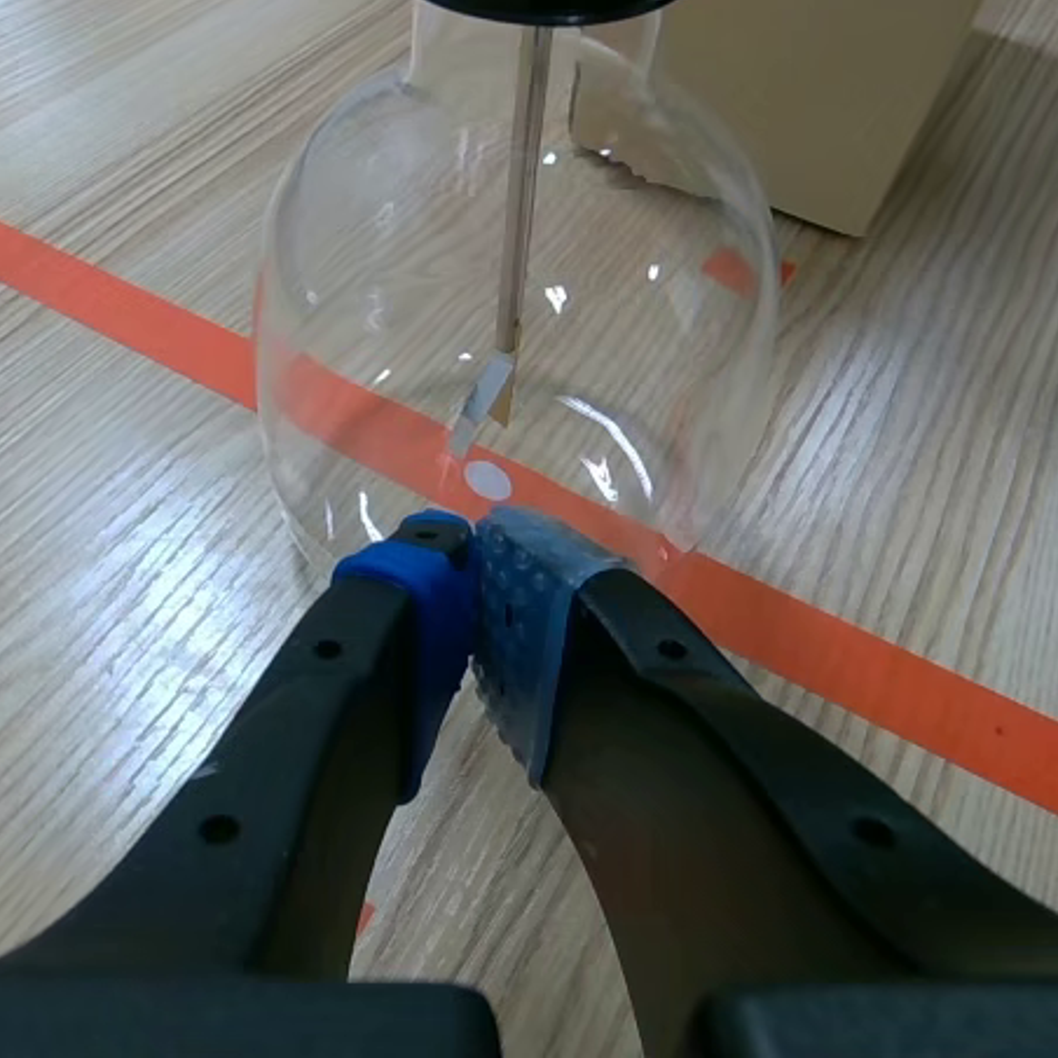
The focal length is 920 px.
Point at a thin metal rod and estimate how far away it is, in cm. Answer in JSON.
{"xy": [530, 87], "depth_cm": 11.8}
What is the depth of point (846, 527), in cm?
20.6
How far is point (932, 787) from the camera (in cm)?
16.8
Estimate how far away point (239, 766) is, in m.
0.083
